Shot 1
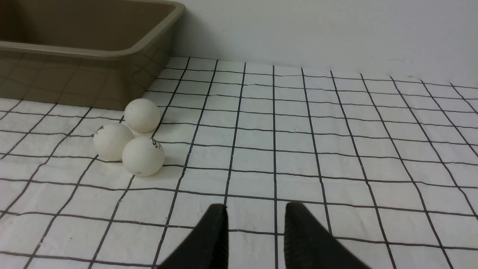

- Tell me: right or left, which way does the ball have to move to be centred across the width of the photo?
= right
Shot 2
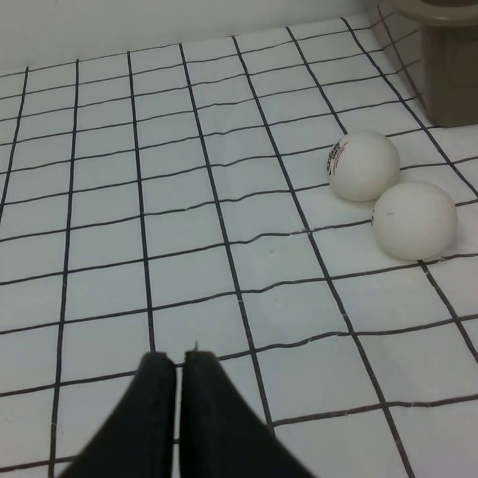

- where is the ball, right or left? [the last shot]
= right
